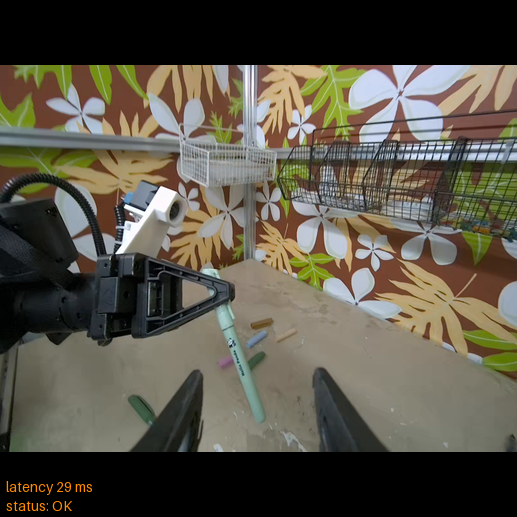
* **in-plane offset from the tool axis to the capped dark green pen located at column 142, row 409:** Left: 18.3 centimeters, down: 28.2 centimeters
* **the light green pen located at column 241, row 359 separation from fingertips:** 11.1 centimeters
